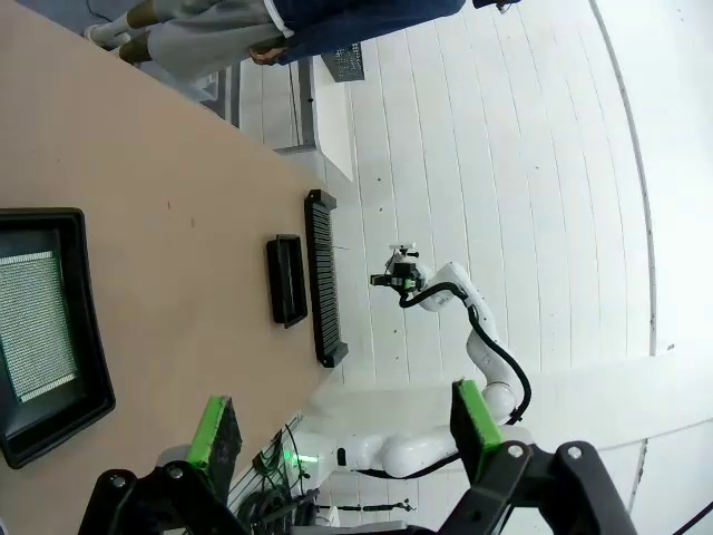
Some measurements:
(1) Which is closer to the camera if you compare the spot at pixel (559, 410) and the spot at pixel (26, 395)? Reply in plain English.
Solution: Looks like the spot at pixel (26, 395).
(2) Which is closer to the camera if you compare the spot at pixel (318, 475) and the spot at pixel (175, 383)? Reply in plain English.
Solution: Looks like the spot at pixel (175, 383).
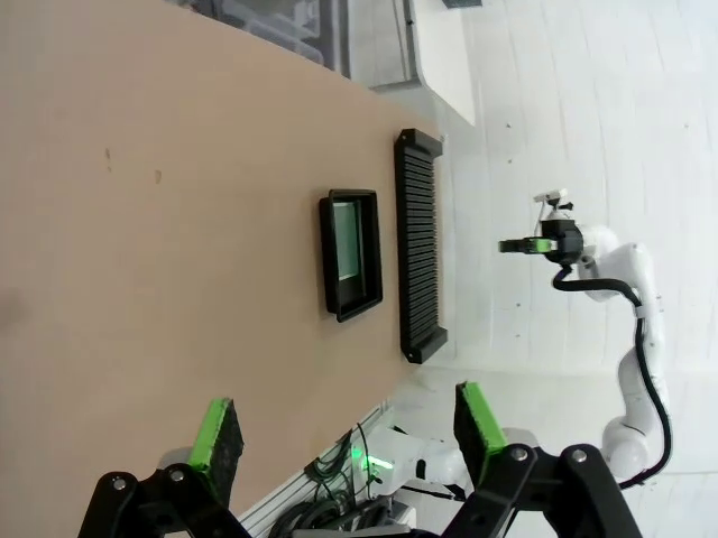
(3) Which is closer to the camera if you compare the spot at pixel (599, 161) and the spot at pixel (168, 517)? Reply in plain English.
Solution: Looks like the spot at pixel (168, 517).
(4) Which is closer to the camera if you compare the spot at pixel (305, 38) and the spot at pixel (664, 114)? Reply in plain English.
Solution: Looks like the spot at pixel (664, 114).
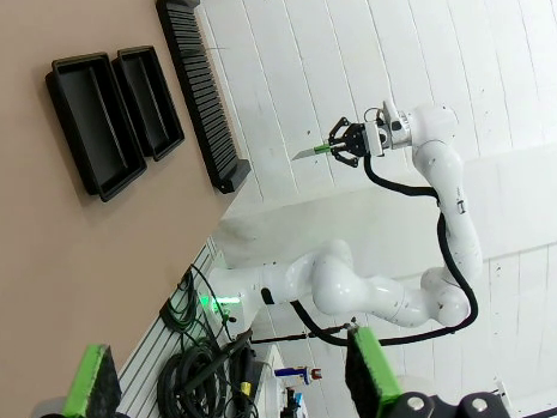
(5) Which is closer to the camera if you compare the spot at pixel (322, 207) and the spot at pixel (198, 132)? Reply in plain English.
Solution: Looks like the spot at pixel (198, 132).
(6) Which is closer to the camera if you compare the spot at pixel (28, 376) and the spot at pixel (228, 173)? Reply in plain English.
Solution: Looks like the spot at pixel (28, 376).
